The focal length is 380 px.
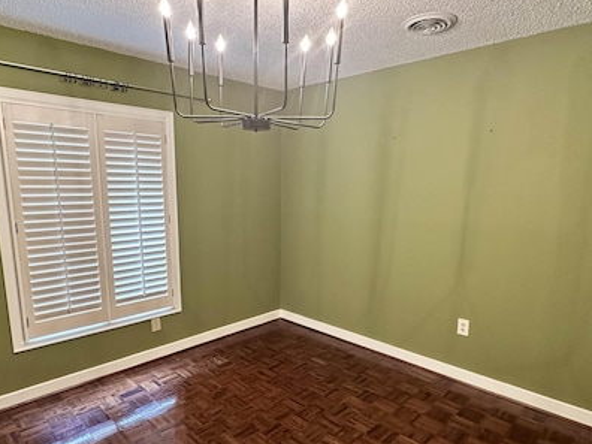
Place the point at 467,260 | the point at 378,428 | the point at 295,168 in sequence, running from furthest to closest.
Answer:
the point at 295,168, the point at 467,260, the point at 378,428

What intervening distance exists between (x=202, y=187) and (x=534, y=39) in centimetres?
248

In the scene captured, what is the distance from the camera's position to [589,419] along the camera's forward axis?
224cm

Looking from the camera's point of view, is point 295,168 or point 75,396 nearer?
point 75,396

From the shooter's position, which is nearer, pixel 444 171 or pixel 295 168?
pixel 444 171

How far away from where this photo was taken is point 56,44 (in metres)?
2.42

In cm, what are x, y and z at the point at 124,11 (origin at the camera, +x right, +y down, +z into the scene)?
(-92, -111, 210)

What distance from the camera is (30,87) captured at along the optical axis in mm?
2310

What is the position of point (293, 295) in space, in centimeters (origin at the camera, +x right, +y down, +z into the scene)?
(-3, 77, 386)

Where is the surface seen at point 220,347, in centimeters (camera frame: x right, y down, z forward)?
(-67, 112, 323)

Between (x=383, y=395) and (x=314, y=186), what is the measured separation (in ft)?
6.25

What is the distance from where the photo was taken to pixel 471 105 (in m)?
2.69

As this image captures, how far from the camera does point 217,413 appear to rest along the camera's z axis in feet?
7.39

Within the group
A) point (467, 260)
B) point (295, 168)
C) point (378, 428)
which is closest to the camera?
point (378, 428)

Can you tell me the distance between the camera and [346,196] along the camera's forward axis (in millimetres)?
3391

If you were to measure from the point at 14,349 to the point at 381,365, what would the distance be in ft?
8.45

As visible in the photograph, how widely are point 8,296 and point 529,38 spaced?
3.54m

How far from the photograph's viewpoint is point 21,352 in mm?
2282

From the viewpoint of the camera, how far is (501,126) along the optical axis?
2579mm

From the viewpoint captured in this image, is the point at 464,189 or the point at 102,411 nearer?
the point at 102,411

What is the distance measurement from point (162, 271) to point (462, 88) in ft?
8.42

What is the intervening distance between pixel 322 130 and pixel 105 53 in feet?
5.89

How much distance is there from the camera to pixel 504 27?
236 centimetres
